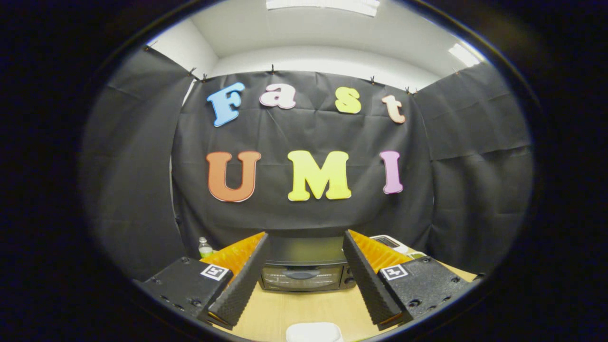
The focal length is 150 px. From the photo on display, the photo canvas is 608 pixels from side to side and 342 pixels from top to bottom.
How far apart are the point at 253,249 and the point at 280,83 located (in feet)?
3.559

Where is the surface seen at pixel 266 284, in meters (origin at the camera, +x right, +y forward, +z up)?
(-0.138, 0.351, -0.418)

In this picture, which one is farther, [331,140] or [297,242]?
[331,140]

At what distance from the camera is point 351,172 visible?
2.703ft

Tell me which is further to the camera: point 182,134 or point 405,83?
point 405,83

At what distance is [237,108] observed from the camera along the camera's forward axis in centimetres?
76.9

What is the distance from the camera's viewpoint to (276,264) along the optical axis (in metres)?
0.360

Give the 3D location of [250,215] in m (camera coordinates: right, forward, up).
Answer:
(-0.285, 0.691, -0.237)

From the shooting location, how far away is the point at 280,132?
0.802 meters

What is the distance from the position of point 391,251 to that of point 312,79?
3.810ft

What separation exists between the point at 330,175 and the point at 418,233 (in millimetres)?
838

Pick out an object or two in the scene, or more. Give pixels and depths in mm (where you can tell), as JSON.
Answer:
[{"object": "wooden table", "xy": [285, 308]}, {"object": "green label", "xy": [204, 247], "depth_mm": 398}, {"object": "black toaster oven", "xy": [304, 272], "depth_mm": 344}]

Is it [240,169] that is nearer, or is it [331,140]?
[240,169]

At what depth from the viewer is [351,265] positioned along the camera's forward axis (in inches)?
3.99

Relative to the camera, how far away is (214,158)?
70.2 cm

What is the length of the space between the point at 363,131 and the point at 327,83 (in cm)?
48.7

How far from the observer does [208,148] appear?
70.1 centimetres

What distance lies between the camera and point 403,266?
6.0 cm
